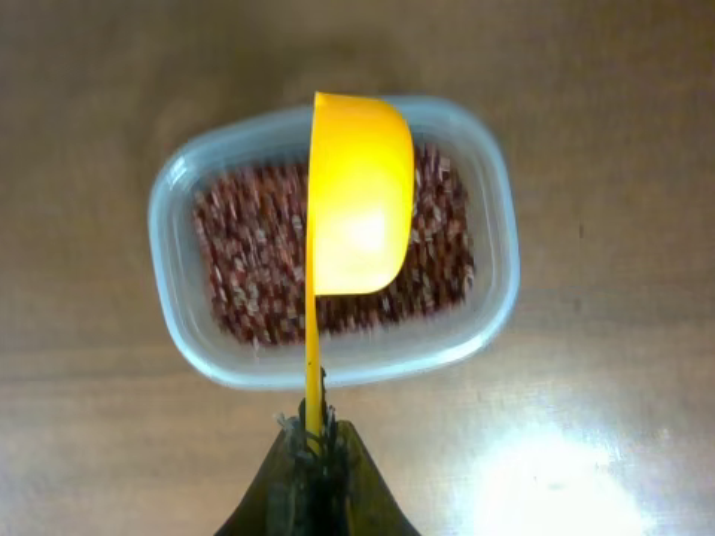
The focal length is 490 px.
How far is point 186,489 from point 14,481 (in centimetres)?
11.4

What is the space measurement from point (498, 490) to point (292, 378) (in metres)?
0.16

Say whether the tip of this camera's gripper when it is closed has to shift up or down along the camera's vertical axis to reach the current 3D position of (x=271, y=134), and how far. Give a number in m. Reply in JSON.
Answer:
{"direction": "up", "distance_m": 0.094}

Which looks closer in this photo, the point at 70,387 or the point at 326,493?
the point at 326,493

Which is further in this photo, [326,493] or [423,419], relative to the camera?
[423,419]

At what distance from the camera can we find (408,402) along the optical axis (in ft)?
0.96

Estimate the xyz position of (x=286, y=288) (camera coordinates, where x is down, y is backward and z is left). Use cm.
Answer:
(1.0, -24.3, 3.6)

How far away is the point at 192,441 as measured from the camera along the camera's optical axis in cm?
29.4

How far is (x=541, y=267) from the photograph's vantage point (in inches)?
11.32

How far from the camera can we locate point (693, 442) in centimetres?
29.5

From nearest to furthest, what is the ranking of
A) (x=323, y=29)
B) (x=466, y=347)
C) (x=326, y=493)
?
(x=326, y=493)
(x=466, y=347)
(x=323, y=29)

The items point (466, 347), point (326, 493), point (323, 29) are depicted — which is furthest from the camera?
point (323, 29)

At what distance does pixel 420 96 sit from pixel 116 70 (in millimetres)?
181

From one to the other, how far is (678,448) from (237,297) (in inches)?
10.69

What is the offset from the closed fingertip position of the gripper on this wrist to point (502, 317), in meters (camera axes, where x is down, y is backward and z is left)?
(-0.013, -0.122, -0.070)

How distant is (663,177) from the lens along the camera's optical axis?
0.936 ft

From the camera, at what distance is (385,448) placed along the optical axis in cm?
29.5

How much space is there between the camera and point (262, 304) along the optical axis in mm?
242

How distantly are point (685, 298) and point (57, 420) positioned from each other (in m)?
0.39

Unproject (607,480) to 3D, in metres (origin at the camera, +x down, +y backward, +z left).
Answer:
(0.127, -0.297, -0.149)

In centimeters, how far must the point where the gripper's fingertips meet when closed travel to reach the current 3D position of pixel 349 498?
3.2

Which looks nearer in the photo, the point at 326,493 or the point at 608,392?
the point at 326,493

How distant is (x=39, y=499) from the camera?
0.30 m

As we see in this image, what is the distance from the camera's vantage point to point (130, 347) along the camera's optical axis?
0.952 ft

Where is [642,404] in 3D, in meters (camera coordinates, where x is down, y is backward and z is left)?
(0.080, -0.293, -0.167)

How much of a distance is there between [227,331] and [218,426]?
0.285 ft

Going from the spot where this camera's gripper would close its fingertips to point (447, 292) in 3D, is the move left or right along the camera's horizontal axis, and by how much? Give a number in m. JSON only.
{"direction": "right", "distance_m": 0.051}
